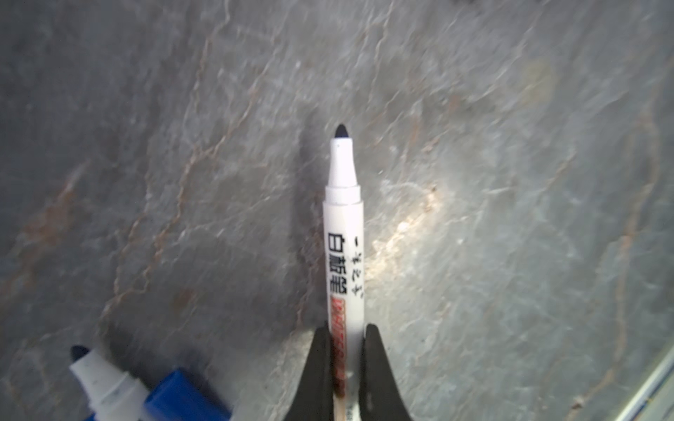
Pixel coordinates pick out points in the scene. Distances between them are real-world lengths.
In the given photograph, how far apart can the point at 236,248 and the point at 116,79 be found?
0.07m

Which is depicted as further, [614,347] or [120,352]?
[614,347]

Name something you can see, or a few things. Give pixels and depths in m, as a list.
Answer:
- pen [342,225]: 0.075 m

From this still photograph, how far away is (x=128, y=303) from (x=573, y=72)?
0.22m

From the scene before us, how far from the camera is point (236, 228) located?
9.4 cm

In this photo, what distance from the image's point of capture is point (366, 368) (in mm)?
74

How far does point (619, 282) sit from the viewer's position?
0.14 metres

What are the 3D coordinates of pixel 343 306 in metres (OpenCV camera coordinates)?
(0.001, 0.032, 0.081)

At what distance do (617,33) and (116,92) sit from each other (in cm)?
21.9

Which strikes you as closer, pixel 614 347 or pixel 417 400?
pixel 417 400

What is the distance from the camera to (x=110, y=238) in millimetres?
86

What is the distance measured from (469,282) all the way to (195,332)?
0.413ft

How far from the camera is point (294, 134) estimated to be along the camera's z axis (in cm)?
9.4

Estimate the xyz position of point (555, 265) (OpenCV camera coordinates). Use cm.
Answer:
(11.6, 2.9, 12.8)

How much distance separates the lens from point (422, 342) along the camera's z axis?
0.12m

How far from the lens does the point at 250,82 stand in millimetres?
88

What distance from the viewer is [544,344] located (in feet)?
0.44

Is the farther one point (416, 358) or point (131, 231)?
point (416, 358)
